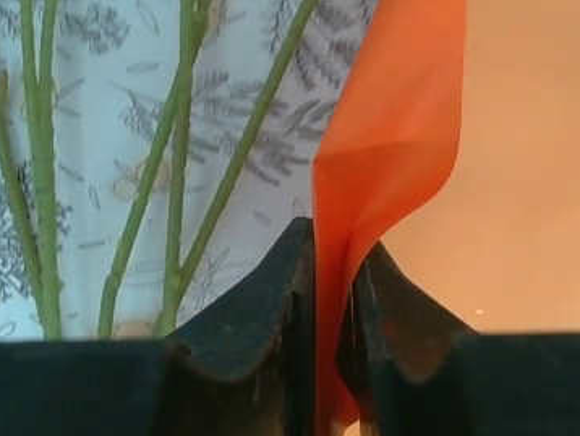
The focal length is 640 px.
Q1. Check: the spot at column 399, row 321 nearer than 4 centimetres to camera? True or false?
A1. false

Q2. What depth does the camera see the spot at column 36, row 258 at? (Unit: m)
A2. Somewhere near 0.234 metres.

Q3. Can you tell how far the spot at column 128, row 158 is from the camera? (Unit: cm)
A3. The depth is 23.3 centimetres.

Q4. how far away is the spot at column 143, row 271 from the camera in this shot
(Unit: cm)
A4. Estimated at 23.7 centimetres.

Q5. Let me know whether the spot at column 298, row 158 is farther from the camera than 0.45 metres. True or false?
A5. false

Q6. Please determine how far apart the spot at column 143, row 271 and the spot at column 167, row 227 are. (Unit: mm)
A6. My estimate is 18 millimetres.

